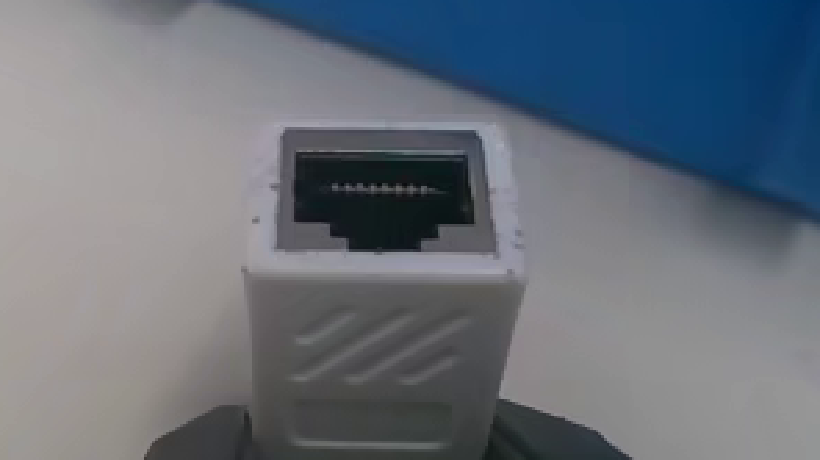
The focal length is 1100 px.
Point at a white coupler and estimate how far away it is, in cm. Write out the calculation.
Location: (378, 325)
Opposite edges: (253, 329), (513, 329)
Size in pixels = 513 - 253 = 260 px
Real size: about 1.9 cm
Depth = focal length * real size / size in pixels = 1100 * 1.9 / 260 = 8.0 cm
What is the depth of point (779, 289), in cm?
12.7
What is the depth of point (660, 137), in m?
0.131
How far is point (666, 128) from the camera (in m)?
0.129
